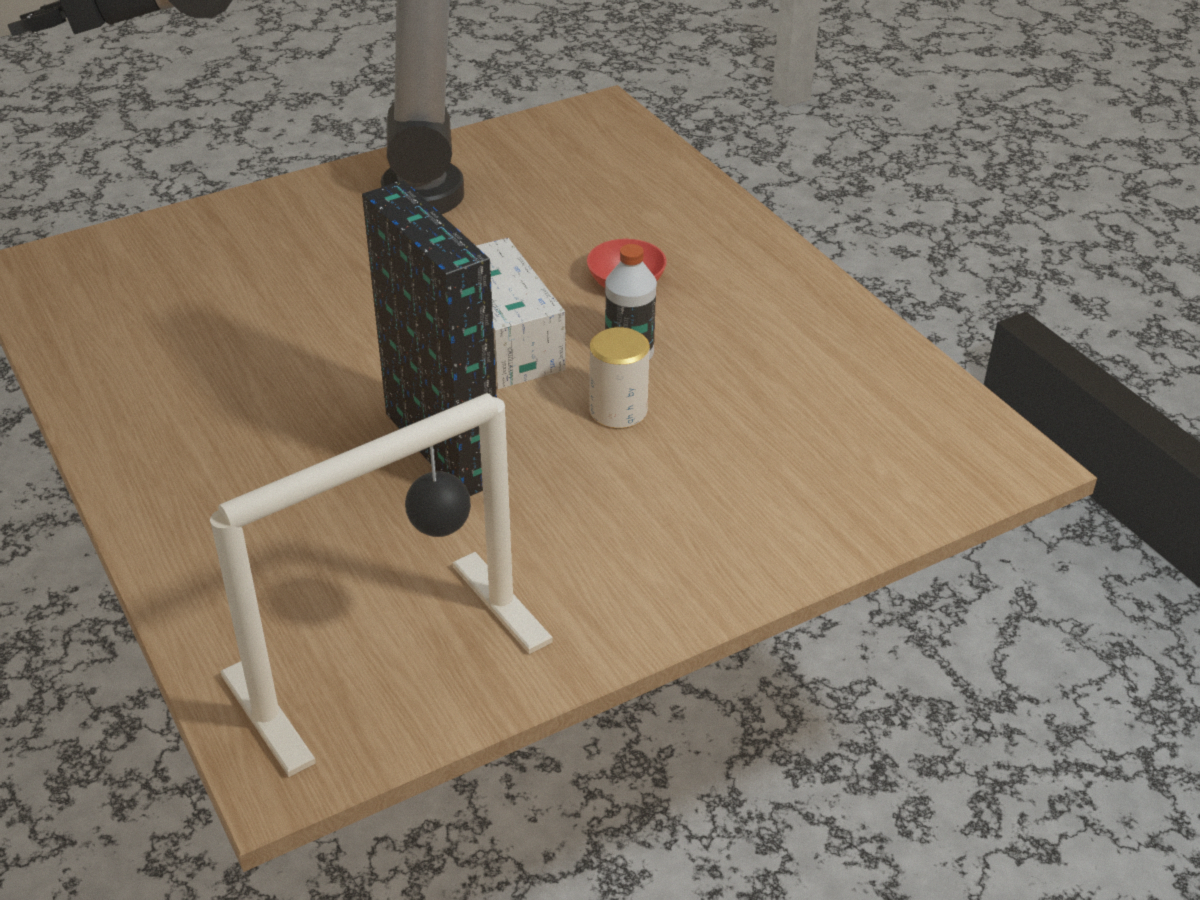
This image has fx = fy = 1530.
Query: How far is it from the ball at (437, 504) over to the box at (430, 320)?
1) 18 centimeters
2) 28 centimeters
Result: 2)
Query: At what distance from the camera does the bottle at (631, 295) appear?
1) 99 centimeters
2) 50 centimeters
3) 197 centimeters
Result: 3)
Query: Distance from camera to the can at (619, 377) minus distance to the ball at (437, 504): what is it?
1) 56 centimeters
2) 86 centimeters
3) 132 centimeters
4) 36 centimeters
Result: 4)
